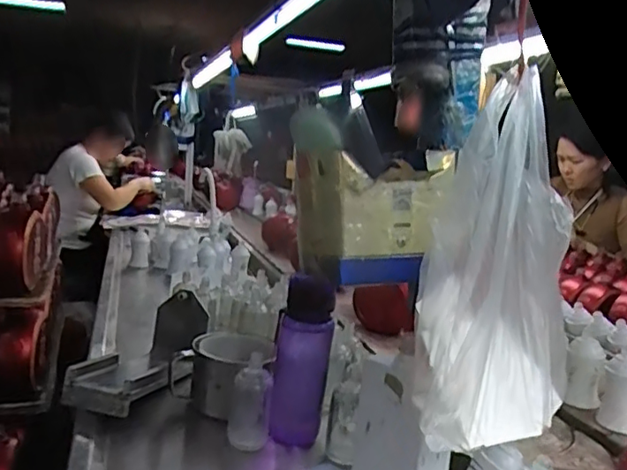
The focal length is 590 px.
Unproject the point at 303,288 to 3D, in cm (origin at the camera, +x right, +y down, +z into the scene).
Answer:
(-1.3, 6.9, 76.1)

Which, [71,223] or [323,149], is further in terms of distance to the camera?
[71,223]

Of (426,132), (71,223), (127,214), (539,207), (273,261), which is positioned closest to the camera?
(539,207)

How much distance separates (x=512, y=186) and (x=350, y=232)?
0.168 m

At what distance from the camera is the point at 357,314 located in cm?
125.5

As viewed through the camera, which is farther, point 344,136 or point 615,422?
point 615,422

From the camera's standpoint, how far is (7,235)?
952 mm

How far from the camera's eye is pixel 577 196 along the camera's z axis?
2263mm

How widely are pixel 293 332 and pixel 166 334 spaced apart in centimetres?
32.8

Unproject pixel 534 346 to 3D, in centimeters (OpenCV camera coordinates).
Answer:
(20.0, 10.1, 53.6)

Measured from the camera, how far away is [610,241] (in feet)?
7.245

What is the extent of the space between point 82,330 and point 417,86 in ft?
5.482

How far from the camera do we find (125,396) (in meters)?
0.804

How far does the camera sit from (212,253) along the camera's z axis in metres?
1.708

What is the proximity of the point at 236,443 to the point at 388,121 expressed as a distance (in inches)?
18.13

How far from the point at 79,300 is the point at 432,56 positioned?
2.077 meters

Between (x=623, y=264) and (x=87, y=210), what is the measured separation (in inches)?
77.49

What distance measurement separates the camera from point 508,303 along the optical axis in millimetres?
518

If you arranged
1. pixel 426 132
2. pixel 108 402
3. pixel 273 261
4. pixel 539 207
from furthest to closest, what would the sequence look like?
pixel 273 261 → pixel 108 402 → pixel 426 132 → pixel 539 207

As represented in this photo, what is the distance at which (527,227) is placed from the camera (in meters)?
0.520

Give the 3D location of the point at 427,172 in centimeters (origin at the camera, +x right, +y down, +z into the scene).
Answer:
(11.8, -6.4, 61.0)

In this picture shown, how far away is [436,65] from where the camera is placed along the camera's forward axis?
0.645 metres

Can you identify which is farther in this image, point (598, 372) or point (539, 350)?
point (598, 372)
